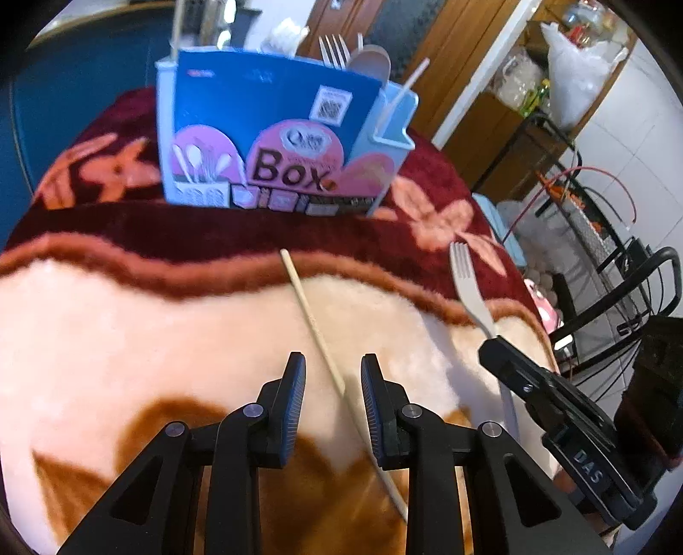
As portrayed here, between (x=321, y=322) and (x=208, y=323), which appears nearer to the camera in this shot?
(x=208, y=323)

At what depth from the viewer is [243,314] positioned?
5.64 inches

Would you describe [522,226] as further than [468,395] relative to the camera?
Yes

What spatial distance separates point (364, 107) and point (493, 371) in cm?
17.6

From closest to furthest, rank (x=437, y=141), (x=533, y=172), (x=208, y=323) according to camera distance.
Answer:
(x=208, y=323)
(x=533, y=172)
(x=437, y=141)

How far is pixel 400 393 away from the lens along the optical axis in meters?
0.090

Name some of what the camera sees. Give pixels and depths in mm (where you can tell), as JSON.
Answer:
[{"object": "single wooden chopstick", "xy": [315, 330], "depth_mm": 152}, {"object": "wire rack", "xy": [598, 239]}, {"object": "light blue utensil box", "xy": [278, 128], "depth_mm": 133}]

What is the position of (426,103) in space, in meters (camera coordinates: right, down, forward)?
(0.481, -1.004, 1.077)

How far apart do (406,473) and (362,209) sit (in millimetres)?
204

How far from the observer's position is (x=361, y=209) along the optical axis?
0.222 m

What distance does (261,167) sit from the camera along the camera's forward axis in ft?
0.506

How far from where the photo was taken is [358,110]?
0.134m

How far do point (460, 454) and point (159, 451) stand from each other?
9.0 centimetres

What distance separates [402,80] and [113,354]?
59.58 inches

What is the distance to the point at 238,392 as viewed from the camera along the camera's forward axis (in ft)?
0.398

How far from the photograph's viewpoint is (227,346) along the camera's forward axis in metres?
0.131

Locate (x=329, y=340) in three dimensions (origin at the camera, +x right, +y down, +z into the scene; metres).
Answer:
(-0.004, 0.029, 0.153)

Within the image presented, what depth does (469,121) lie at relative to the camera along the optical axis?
0.940m
